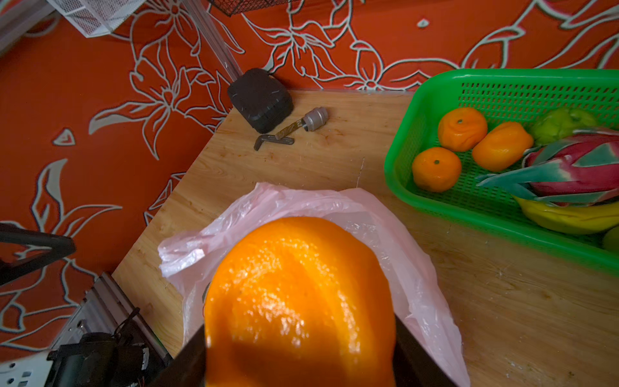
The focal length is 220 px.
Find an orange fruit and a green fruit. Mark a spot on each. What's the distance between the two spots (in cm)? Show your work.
Orange fruit: pixel (299, 317), depth ≈ 6.4 cm
Green fruit: pixel (555, 125), depth ≈ 31.8 cm
Difference across the image ≈ 39.3 cm
Depth difference = 31.8 - 6.4 = 25.4 cm
Total distance = √(difference across the image² + depth difference²) = √(39.3² + 25.4²) = 46.8 cm
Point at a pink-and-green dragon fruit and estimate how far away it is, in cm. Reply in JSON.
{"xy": [546, 183], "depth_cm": 27.4}
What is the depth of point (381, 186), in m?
0.443
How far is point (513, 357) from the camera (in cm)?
26.9
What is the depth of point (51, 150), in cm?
48.7
